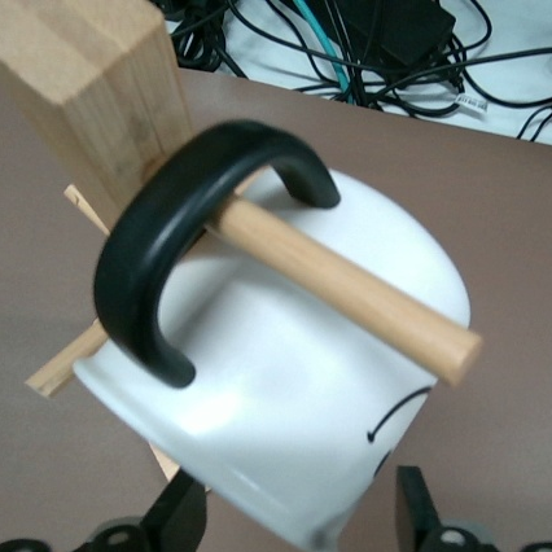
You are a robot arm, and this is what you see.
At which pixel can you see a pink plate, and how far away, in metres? can't see any pink plate
